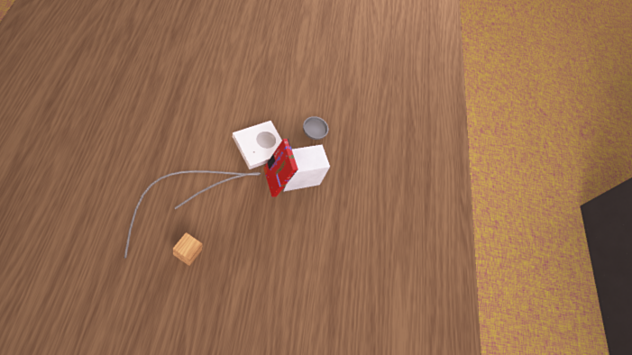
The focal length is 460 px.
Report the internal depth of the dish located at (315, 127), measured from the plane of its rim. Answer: approx. 0.9 cm
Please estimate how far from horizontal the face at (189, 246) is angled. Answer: approx. 0°
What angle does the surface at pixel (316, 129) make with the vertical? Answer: approx. 90°
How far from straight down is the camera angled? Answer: approx. 31°
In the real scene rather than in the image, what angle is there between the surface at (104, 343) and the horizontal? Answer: approx. 0°
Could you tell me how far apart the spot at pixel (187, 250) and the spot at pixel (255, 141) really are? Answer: approx. 24.5 cm
